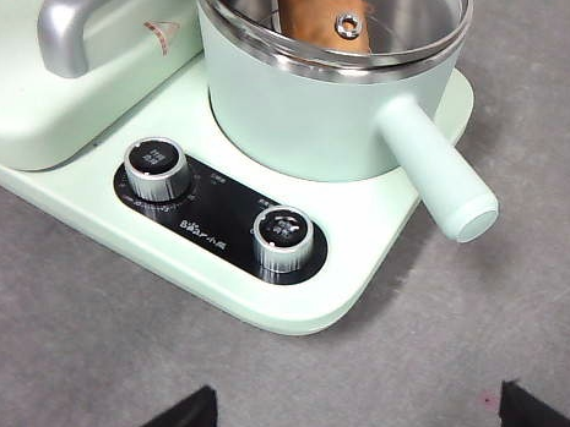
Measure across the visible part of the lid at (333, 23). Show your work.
Real size ~ 13.5 cm
Edge pixels: (215, 23), (468, 23)
Size in pixels = 468 - 215 = 253 px
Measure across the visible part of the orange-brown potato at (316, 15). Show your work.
Real size ~ 5.0 cm
Edge pixels: (280, 15), (364, 15)
Size in pixels = 364 - 280 = 84 px
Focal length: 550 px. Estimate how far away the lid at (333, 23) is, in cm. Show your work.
Depth = focal length * real size / size in pixels = 550 * 13.5 / 253 = 29.3 cm
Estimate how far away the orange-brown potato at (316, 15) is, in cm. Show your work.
Depth = focal length * real size / size in pixels = 550 * 5.0 / 84 = 32.7 cm
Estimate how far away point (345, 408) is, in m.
0.329
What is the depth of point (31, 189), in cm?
32.1
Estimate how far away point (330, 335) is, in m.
0.353
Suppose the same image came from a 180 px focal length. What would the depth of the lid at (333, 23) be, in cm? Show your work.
Depth = focal length * real size / size in pixels = 180 * 13.5 / 253 = 9.6 cm
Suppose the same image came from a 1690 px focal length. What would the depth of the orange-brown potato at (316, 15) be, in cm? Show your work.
Depth = focal length * real size / size in pixels = 1690 * 5.0 / 84 = 100.6 cm
